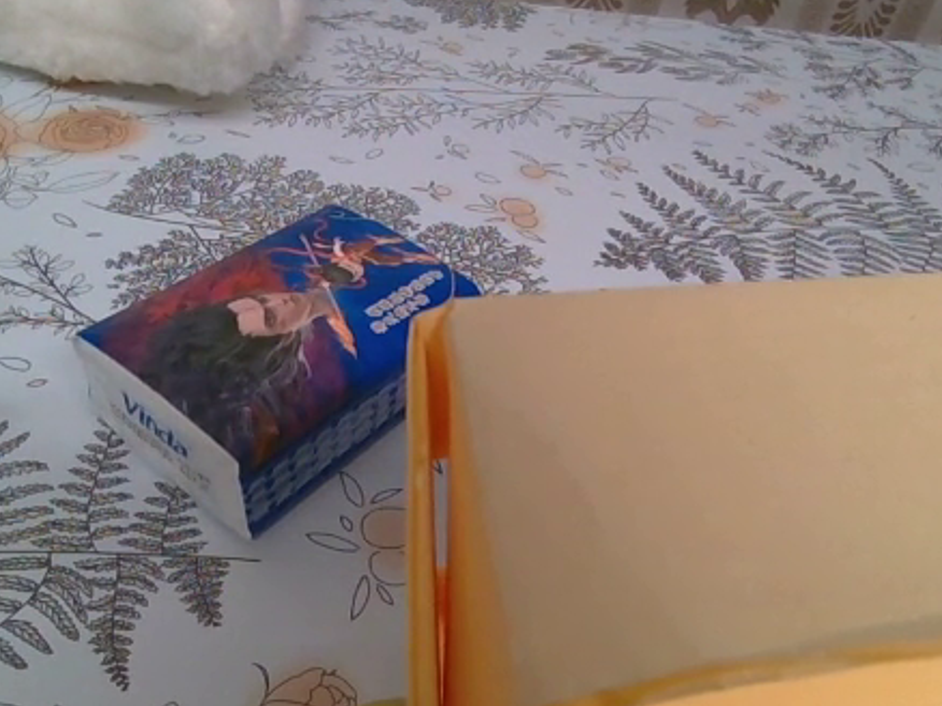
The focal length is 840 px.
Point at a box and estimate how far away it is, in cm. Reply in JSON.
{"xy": [257, 373], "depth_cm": 16.5}
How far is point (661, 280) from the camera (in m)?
0.250
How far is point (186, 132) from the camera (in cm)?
27.8
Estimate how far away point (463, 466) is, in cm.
6.3
